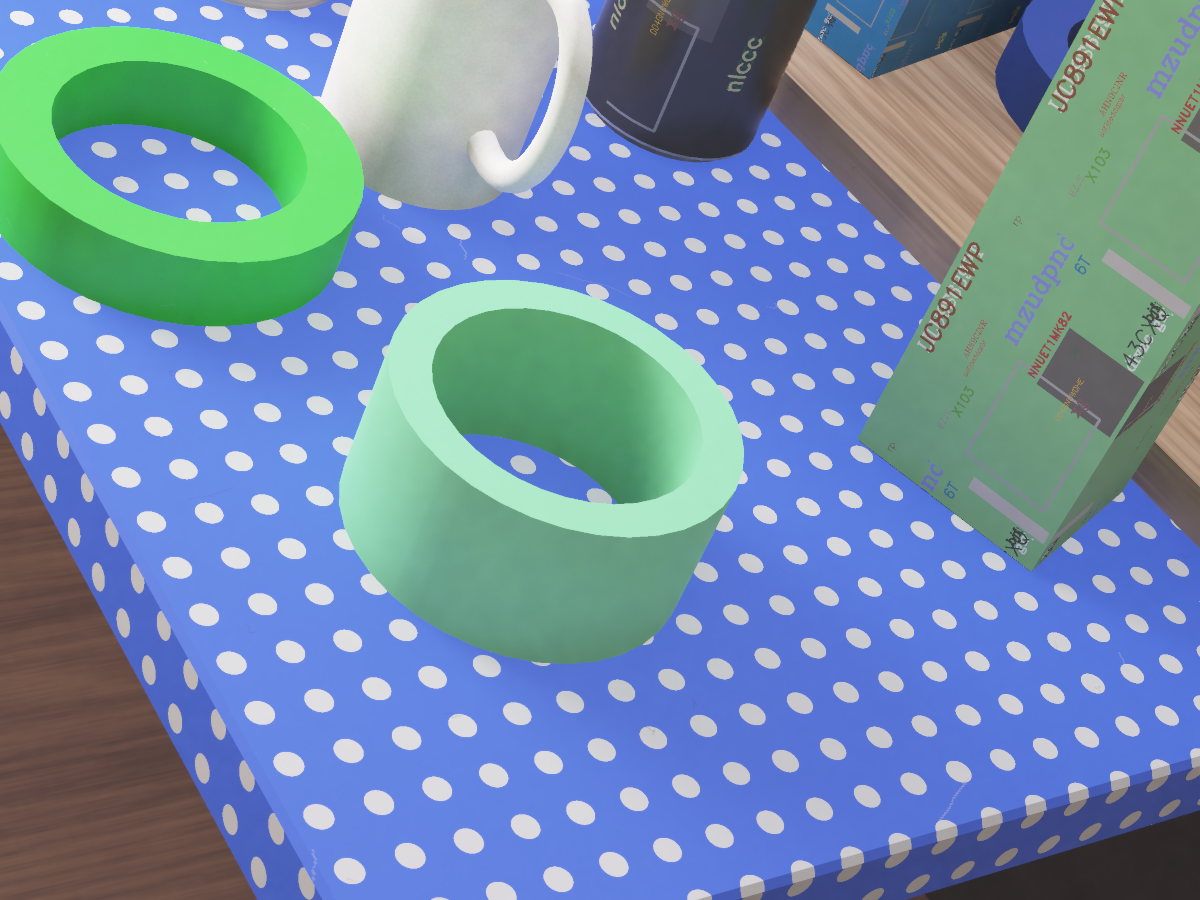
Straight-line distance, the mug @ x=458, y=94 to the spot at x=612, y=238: eighty millimetres.
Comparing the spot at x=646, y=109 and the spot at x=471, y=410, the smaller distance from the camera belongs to the spot at x=471, y=410.
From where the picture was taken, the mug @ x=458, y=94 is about seven hundred eighty-three millimetres away.
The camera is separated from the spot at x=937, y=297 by seven hundred sixty millimetres.
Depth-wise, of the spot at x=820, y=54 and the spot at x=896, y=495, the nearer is the spot at x=896, y=495.
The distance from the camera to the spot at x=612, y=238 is eight hundred thirty-three millimetres.
